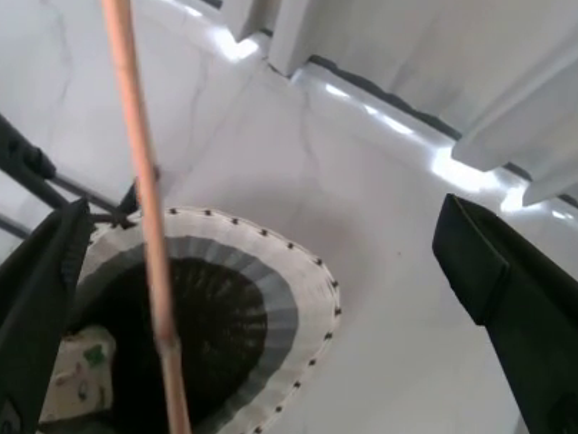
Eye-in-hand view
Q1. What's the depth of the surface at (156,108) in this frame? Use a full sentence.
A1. The surface at (156,108) appears at a camera distance of 1096 millimetres.

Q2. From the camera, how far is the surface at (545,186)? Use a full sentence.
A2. The surface at (545,186) is at a depth of 1118 millimetres.

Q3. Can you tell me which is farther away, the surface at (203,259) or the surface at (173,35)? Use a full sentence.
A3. In this photo, of the surface at (203,259) and the surface at (173,35), the more distant one is the surface at (173,35).

